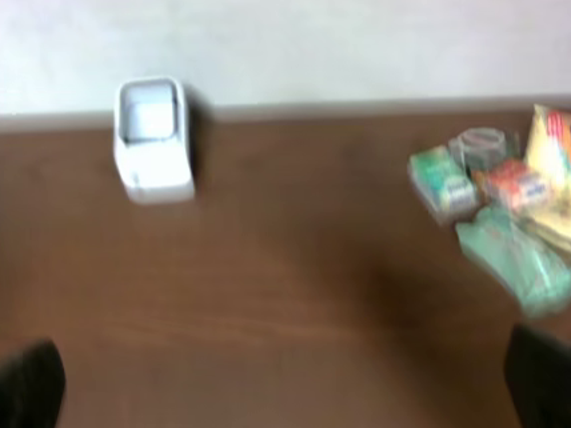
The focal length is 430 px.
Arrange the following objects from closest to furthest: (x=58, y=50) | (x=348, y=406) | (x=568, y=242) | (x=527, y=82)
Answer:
(x=348, y=406) < (x=568, y=242) < (x=58, y=50) < (x=527, y=82)

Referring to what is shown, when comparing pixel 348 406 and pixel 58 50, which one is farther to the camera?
pixel 58 50

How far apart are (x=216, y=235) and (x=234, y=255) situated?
36mm

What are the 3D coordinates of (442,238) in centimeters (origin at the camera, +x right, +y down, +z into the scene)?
(18.1, 2.8, 50.6)

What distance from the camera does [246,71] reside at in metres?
0.59

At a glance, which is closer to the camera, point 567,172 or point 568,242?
point 568,242

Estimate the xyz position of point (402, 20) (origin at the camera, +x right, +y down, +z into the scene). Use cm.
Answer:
(14.2, -23.6, 52.9)

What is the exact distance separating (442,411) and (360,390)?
0.08m

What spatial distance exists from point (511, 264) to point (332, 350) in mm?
205

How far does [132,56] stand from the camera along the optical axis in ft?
1.85

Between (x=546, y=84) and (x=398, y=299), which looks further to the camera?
(x=546, y=84)

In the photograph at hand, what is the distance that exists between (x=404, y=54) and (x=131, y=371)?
502 millimetres

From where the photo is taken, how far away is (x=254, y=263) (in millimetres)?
500

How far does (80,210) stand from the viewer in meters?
0.56

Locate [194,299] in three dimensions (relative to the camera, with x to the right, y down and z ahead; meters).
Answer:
(-0.102, 0.095, 0.479)

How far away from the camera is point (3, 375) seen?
2.97 inches

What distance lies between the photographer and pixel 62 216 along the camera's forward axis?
0.55 m

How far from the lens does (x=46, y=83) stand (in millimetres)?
595

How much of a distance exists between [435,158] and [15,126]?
0.61 m

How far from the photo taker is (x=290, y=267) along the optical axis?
1.622ft

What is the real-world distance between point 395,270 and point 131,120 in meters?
0.36

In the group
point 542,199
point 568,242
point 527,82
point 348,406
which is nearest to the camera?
point 348,406

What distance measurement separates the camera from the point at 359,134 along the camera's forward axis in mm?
604
